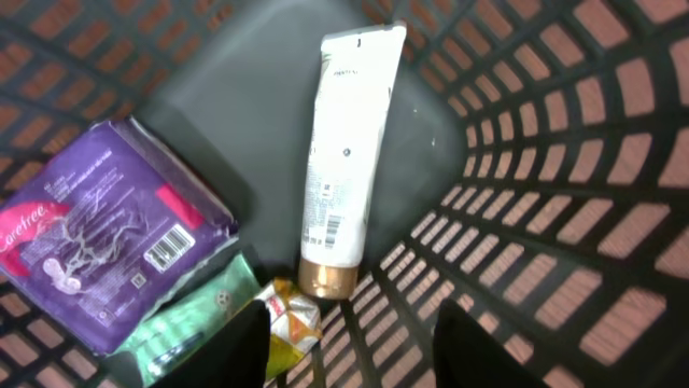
Input: Someone sees this photo directly on a screen. Which half, right or left, should they look at to find the part of the basket at (528, 227)?
Output: right
Input: Which way, right or left, should the basket at (528, 227) be pushed, as seen from the camera, to bring it to the middle of the picture?
Output: left
Input: Trimming one side off the image so that the packet at (168, 335) stays in, which side goes, the left or right?
Output: right
Input: Were the packet at (168, 335) dragged directly toward the gripper, would it drift right or left in this view?
Output: right
